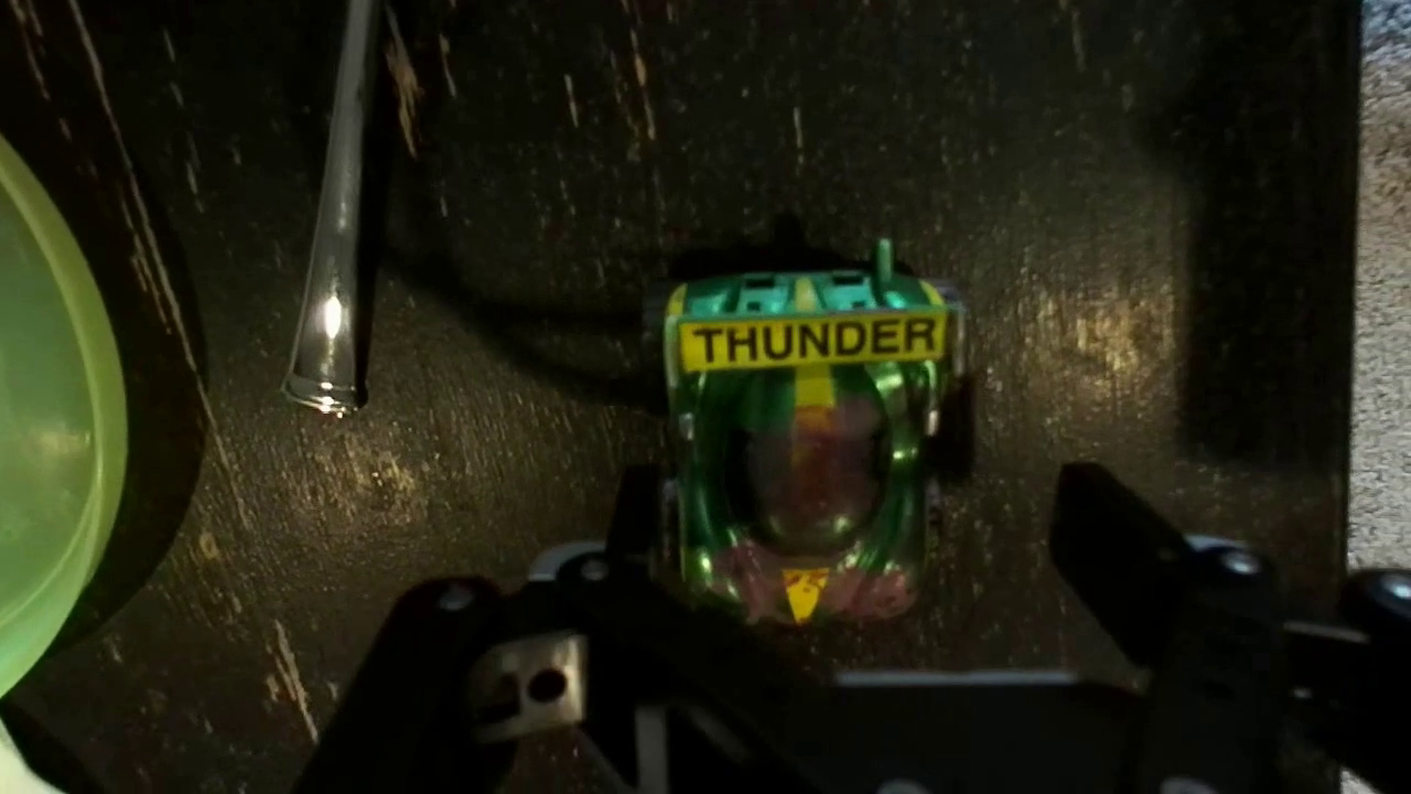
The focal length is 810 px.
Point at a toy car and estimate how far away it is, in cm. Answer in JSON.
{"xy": [810, 356], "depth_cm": 14.4}
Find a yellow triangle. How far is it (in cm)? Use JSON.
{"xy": [806, 582], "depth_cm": 16.0}
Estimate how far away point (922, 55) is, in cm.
17.1
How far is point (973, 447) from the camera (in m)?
0.192
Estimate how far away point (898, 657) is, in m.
0.206
